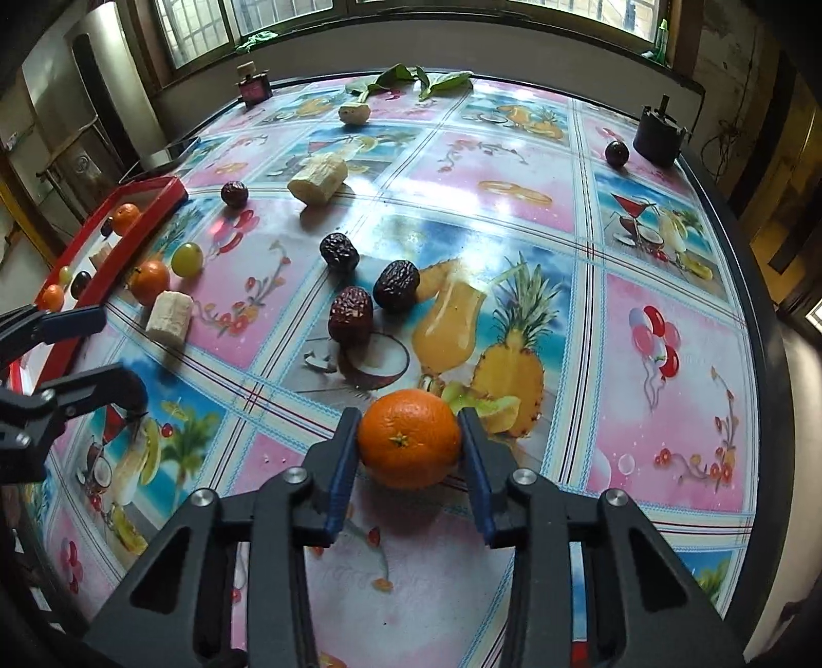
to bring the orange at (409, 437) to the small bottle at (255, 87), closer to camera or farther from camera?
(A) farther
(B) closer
(A)
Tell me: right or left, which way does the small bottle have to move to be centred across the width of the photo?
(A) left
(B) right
(B)
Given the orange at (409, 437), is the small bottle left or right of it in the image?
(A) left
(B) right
(A)
